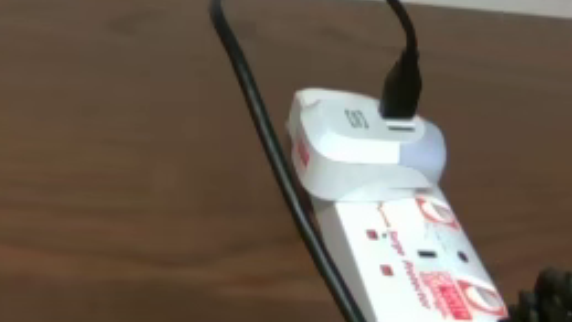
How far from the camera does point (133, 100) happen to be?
1.439ft

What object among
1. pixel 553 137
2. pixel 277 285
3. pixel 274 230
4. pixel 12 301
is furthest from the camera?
pixel 553 137

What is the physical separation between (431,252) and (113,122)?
0.189 m

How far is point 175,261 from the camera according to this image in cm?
33.9

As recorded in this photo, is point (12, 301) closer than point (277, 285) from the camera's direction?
Yes

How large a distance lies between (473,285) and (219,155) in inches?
5.91

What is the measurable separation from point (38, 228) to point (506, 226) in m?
0.253

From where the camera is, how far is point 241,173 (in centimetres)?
40.6

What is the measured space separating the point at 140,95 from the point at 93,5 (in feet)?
0.428

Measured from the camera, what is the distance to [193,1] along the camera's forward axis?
574mm

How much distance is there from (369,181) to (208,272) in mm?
90

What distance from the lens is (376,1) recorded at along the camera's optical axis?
0.647 metres

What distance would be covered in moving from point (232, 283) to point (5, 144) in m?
0.149

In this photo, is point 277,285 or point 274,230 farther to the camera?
point 274,230

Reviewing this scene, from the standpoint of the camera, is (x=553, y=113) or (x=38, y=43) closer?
(x=38, y=43)

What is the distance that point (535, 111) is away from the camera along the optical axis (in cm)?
54.5

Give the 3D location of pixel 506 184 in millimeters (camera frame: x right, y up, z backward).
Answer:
(127, -12, -460)

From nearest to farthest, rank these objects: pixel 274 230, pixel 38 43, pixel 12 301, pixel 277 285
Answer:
pixel 12 301, pixel 277 285, pixel 274 230, pixel 38 43

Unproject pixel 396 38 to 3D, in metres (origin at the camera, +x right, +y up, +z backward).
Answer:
(0.085, 0.098, -0.590)

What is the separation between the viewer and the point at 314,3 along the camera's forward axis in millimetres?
618

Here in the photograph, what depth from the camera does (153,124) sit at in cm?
42.3

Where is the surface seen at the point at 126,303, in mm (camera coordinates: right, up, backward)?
(-70, -62, -313)

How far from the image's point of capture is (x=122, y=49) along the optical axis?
487mm
